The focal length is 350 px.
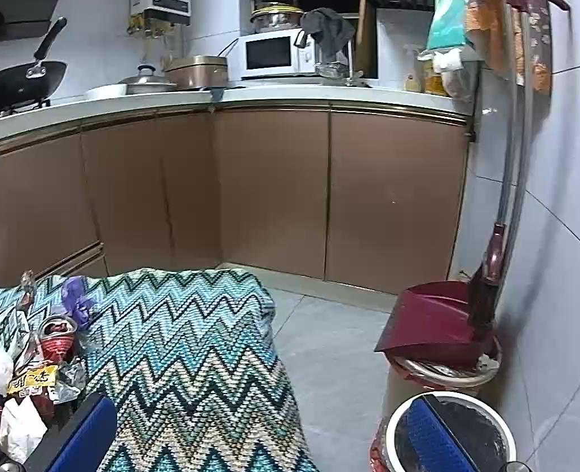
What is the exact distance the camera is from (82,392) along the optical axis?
0.301 metres

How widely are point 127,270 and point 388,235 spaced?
85.8 cm

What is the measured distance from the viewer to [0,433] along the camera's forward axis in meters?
0.202

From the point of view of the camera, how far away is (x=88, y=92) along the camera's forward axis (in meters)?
1.148

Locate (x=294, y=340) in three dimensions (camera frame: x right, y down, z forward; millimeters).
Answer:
(17, 350, 1130)

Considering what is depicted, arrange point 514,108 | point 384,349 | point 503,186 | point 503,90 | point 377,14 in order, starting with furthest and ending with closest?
point 377,14, point 503,90, point 384,349, point 503,186, point 514,108

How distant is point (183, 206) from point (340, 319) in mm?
696

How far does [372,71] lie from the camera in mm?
1489

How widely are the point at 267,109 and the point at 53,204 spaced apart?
774 mm

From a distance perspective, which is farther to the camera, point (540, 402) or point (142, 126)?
point (142, 126)

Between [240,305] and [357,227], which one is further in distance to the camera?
[357,227]

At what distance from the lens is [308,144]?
3.842 feet

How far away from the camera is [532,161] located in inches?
27.57

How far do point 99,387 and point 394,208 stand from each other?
102.7 centimetres

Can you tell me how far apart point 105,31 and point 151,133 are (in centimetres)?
84.1

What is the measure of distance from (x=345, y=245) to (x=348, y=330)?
0.304 m

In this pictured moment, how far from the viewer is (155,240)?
1.057 meters

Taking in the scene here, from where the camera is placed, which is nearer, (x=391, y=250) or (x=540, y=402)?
(x=540, y=402)

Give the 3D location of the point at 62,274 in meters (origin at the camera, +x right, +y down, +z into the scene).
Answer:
(-0.564, 0.073, 0.727)

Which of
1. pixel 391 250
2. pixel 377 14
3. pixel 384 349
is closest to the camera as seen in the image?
pixel 384 349

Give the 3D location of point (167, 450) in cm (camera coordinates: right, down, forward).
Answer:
(-10.7, 18.6, 25.0)

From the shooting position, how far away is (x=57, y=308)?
1.507 ft

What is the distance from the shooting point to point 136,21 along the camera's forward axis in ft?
4.500
